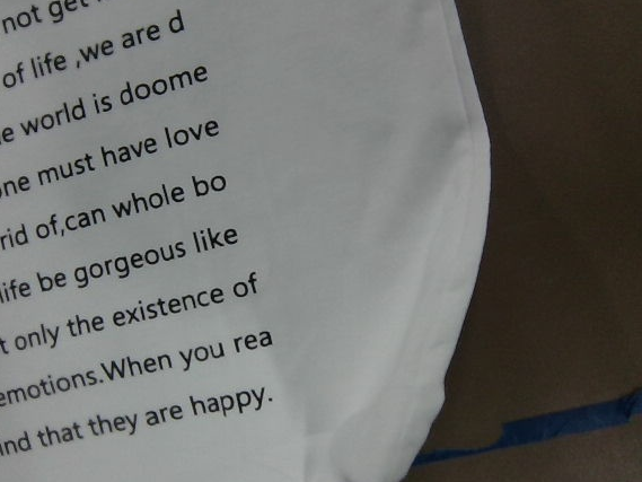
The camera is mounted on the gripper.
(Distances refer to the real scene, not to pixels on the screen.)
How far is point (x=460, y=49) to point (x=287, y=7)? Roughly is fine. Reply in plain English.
About 70 mm apart.
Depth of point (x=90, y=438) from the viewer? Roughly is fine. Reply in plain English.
The camera is 229 mm from point (x=90, y=438).
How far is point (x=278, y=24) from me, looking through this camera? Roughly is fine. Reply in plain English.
Estimated at 208 mm.
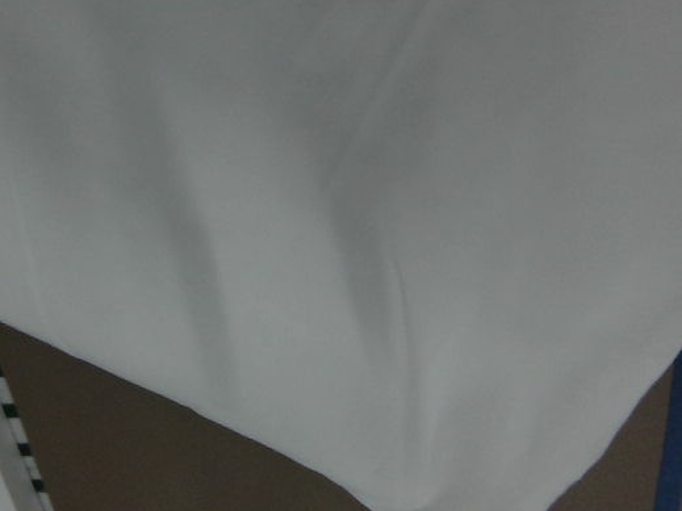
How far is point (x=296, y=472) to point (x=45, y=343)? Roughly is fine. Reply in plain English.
About 120 mm apart.
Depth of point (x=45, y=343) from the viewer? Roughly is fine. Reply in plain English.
The camera is 249 mm from point (x=45, y=343).
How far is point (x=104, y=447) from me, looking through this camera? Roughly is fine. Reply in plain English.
Estimated at 266 mm.
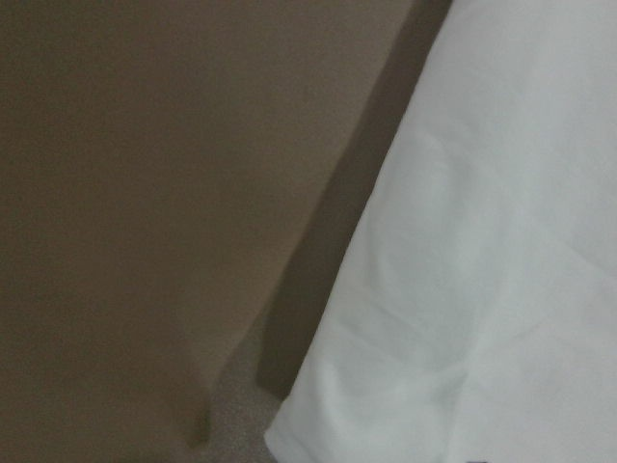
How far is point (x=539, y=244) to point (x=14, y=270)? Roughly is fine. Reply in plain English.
About 179 mm apart.
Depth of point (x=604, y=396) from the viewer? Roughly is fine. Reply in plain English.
The camera is 184 mm from point (x=604, y=396).
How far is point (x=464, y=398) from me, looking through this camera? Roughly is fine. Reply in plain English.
Estimated at 168 mm.
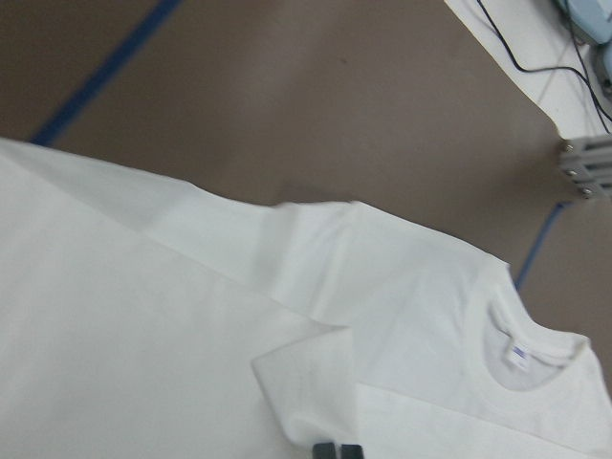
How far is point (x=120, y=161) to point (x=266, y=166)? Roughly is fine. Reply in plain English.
About 97 mm apart.
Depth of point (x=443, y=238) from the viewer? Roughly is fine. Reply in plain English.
The camera is 391 mm from point (x=443, y=238).
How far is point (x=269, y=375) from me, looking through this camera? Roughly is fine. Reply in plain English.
Estimated at 190 mm.
